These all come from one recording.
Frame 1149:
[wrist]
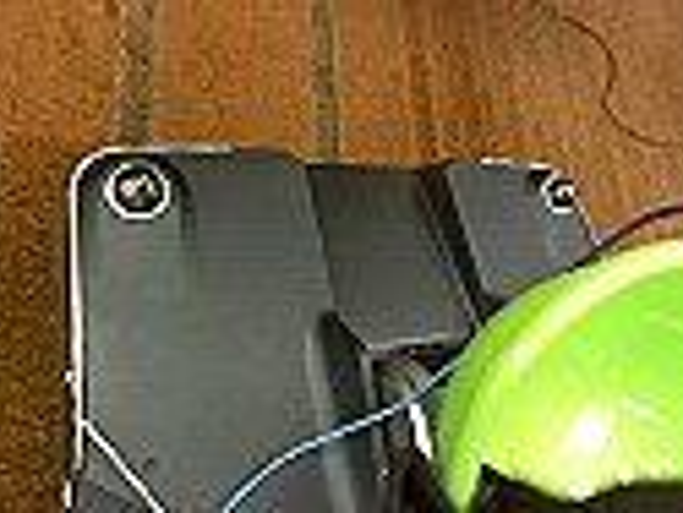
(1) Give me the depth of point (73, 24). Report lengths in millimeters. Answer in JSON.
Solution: {"value_mm": 766}
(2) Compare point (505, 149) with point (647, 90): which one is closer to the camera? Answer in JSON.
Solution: {"value": "point (505, 149)"}
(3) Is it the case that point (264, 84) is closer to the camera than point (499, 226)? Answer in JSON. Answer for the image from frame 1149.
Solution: {"value": false}
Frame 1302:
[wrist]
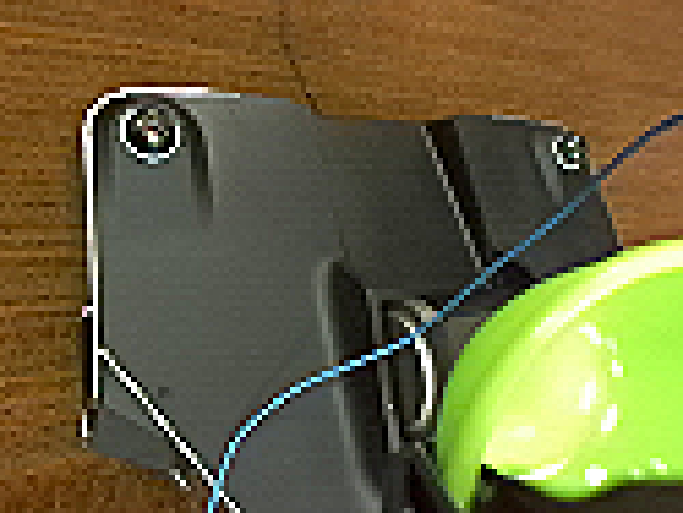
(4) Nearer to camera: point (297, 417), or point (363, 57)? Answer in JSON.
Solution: {"value": "point (297, 417)"}
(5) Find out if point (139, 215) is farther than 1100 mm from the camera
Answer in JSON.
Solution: {"value": false}
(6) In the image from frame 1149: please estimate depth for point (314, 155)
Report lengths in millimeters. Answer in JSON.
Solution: {"value_mm": 895}
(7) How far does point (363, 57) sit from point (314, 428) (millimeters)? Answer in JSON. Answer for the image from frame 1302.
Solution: {"value_mm": 604}
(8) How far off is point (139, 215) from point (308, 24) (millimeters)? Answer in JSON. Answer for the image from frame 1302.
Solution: {"value_mm": 513}
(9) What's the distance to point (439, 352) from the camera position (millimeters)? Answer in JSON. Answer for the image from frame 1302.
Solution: {"value_mm": 422}
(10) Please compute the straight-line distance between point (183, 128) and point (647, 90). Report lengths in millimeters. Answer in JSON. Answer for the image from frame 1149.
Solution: {"value_mm": 1295}
